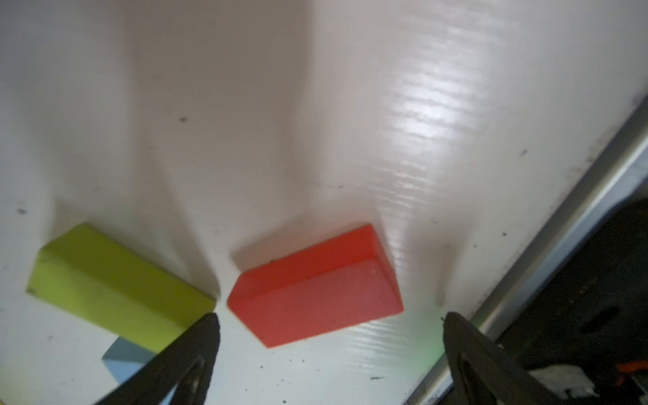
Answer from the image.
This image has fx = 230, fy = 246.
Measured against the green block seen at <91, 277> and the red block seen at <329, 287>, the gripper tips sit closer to the red block.
